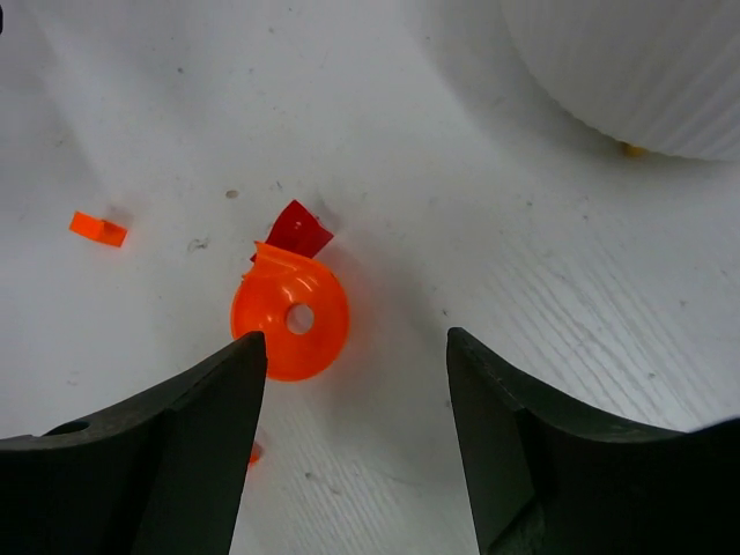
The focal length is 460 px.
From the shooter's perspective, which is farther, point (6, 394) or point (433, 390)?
point (6, 394)

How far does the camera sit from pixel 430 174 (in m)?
0.186

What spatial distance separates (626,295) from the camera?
166 mm

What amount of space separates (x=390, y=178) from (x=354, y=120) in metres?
0.031

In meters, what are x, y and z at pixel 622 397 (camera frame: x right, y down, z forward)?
(0.089, 0.042, 0.162)

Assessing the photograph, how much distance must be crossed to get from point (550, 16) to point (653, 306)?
0.345 ft

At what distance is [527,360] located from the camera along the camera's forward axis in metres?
0.170

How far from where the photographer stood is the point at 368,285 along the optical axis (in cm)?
18.6

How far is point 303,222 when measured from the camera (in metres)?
0.180

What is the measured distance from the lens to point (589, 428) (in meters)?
0.069

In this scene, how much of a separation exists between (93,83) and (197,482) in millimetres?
224

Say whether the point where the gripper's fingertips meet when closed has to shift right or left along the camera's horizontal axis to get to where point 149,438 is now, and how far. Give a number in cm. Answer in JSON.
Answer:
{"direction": "left", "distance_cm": 3.0}

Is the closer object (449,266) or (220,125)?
(449,266)

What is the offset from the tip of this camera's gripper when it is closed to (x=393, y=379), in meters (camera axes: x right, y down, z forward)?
(0.014, 0.020, 0.030)

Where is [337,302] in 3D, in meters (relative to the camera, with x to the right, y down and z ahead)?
(-0.013, 0.008, 0.174)

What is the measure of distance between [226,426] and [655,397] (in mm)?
144

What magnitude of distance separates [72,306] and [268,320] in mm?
110

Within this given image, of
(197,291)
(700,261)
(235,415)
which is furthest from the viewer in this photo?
(197,291)

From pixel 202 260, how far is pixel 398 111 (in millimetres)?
107

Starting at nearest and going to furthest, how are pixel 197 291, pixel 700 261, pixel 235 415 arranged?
pixel 235 415 < pixel 700 261 < pixel 197 291

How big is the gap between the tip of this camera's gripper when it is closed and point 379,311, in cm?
3.6

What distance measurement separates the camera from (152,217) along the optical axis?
0.695 feet

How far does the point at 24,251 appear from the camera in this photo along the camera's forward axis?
22.5 cm

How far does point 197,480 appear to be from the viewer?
3.56 inches

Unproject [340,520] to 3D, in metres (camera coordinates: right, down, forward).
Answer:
(-0.012, 0.094, 0.177)

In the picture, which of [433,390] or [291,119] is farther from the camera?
[291,119]

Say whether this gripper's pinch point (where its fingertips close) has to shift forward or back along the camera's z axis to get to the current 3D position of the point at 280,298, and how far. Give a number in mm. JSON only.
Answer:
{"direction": "forward", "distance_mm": 28}
